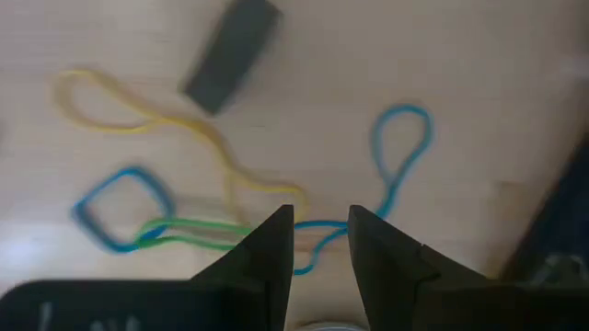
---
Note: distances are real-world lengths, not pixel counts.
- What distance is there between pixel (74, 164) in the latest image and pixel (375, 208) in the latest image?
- Estimated: 0.163 metres.
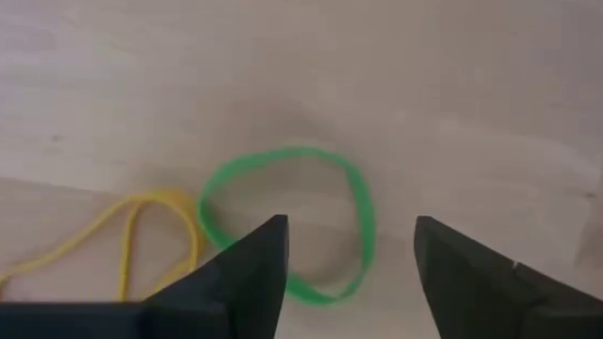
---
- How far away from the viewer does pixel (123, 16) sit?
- Roughly 0.104 metres.
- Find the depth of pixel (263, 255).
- About 0.073 metres from the camera.
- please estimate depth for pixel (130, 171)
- I'd say 0.111 metres.
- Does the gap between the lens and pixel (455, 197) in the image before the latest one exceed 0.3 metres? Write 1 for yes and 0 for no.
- 0
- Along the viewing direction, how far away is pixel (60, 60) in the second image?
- It's roughly 0.105 metres from the lens.
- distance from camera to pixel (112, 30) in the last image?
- Somewhere near 0.104 metres.
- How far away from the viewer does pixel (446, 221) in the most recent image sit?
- It's roughly 0.122 metres from the lens.
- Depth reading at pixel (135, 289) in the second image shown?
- I'd say 0.117 metres.
